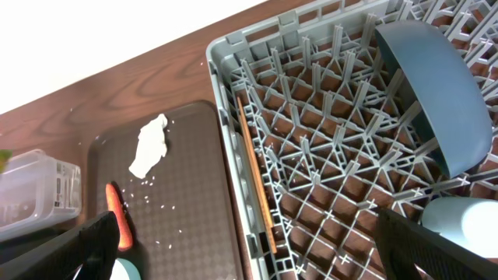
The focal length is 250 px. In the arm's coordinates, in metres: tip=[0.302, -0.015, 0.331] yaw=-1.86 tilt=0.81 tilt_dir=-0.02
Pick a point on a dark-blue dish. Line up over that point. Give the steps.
Dark-blue dish: pixel (436, 93)
Spot straight below the gripper: (302, 229)
Gap right in the image ≈ 0.138 m
Gap up in the image ≈ 0.118 m
Image right, in the arm's axes = (cos(yaw), sin(yaw)) = (cos(-1.86), sin(-1.86)) = (-0.285, -0.958)
Image up, in the arm's axes = (-sin(yaw), cos(yaw)) = (0.958, -0.285)
Move = gap right × image right + gap up × image up = 0.138 × (-0.285, -0.958) + 0.118 × (0.958, -0.285) = (0.074, -0.166) m
Target = tip + move = (0.302, -0.015) + (0.074, -0.166) = (0.376, -0.181) m
Length of the move = √(0.074² + (-0.166)²) = 0.182 m
Lined up before moving (within 0.02 m)? 0.182 ≥ 0.02, so no
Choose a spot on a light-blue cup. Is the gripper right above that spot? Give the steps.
Light-blue cup: pixel (467, 222)
Spot straight below the gripper: (302, 229)
Gap right in the image ≈ 0.180 m
Gap up in the image ≈ 0.010 m
Image right, in the arm's axes = (cos(yaw), sin(yaw)) = (cos(-1.86), sin(-1.86)) = (-0.285, -0.958)
Image up, in the arm's axes = (-sin(yaw), cos(yaw)) = (0.958, -0.285)
Move = gap right × image right + gap up × image up = 0.180 × (-0.285, -0.958) + 0.010 × (0.958, -0.285) = (-0.042, -0.175) m
Target = tip + move = (0.302, -0.015) + (-0.042, -0.175) = (0.260, -0.190) m
Length of the move = √((-0.042)² + (-0.175)²) = 0.180 m
Lined up (within 0.02 m)? 0.180 ≥ 0.02, so no
